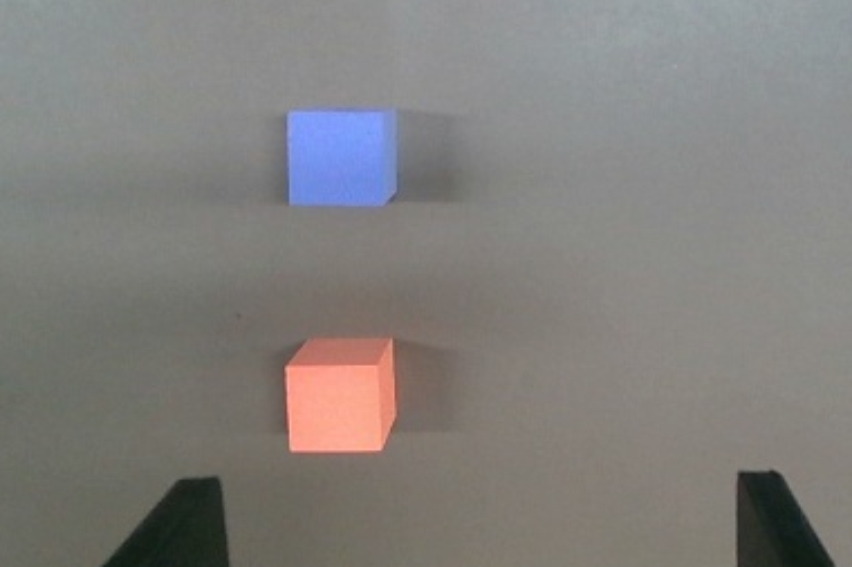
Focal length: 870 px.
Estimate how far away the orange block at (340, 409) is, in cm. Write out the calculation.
Physical span ≈ 7.6 cm
Endpoints: (340, 339), (340, 451)
Span in pixels = 451 − 339 = 112 px
Distance from the camera = focal length × physical span ÷ span in pixels = 870 × 7.6 ÷ 112 = 59.0 cm
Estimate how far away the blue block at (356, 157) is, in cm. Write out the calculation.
Physical span ≈ 6.6 cm
Endpoints: (290, 157), (395, 157)
Span in pixels = 395 − 290 = 105 px
Distance from the camera = focal length × physical span ÷ span in pixels = 870 × 6.6 ÷ 105 = 54.7 cm
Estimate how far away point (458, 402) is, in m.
0.64
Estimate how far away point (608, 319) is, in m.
0.63
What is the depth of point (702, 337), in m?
0.63
